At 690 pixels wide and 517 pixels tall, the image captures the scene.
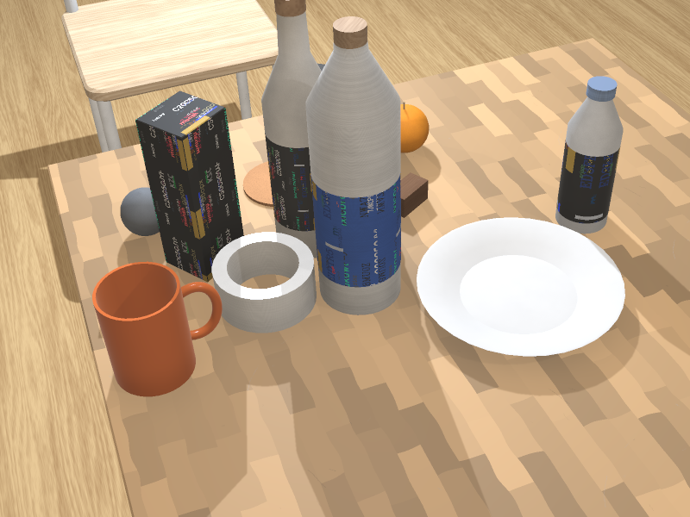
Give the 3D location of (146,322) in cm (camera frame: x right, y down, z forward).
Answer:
(-18.0, 5.8, 85.1)

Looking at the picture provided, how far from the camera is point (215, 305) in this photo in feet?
3.026

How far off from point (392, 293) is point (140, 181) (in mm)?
390

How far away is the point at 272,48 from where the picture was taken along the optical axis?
2012 millimetres

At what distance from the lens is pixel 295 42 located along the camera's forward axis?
909 millimetres

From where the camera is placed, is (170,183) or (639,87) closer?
(170,183)

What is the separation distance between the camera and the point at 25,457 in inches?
70.24

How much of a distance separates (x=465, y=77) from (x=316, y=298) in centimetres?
49.8

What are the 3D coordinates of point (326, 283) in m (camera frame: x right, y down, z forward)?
(-0.019, 0.026, 0.981)

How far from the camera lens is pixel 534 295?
99.3 cm

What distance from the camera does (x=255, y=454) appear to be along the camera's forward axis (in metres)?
0.856

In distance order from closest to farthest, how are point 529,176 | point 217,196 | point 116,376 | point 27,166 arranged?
point 116,376, point 217,196, point 529,176, point 27,166

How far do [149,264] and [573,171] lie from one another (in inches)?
18.37

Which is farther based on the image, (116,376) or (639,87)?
(639,87)

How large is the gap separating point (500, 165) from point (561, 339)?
0.320 m

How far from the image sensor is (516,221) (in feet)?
3.491

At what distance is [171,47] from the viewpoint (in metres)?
2.033
